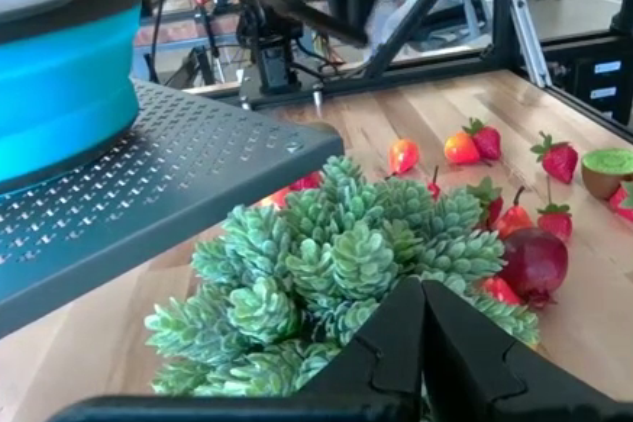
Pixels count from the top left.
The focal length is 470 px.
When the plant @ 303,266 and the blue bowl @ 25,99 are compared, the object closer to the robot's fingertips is the plant.
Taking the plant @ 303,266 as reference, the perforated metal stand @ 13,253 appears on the left side in the photo.
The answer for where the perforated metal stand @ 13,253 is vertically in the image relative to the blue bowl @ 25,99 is down.
